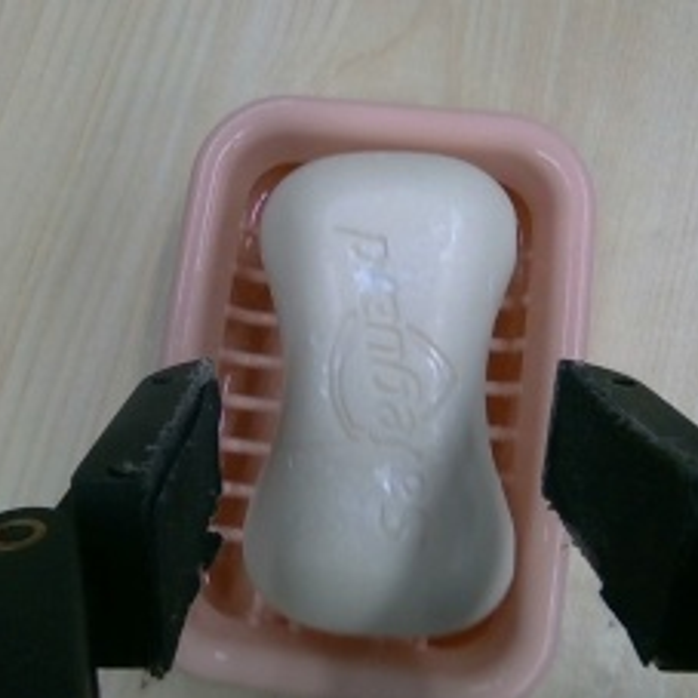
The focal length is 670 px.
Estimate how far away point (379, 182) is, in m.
0.124
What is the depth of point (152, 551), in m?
0.071
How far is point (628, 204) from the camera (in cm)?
16.6
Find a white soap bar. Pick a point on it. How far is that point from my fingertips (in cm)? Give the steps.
Where the fingertips would meet: pixel (386, 407), depth ≈ 11.2 cm
White soap bar: pixel (376, 527), depth ≈ 11.5 cm
Ahead = object depth - fingertip depth = 11.5 - 11.2 = 0.3 cm
Right of the fingertips ≈ -0.1 cm
Down from the fingertips ≈ 2.1 cm
Straight-line distance = √(ahead² + right² + down²) = √(0.3² + (-0.1)² + 2.1²) = 2.1 cm
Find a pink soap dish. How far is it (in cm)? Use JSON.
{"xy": [453, 678], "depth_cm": 12.6}
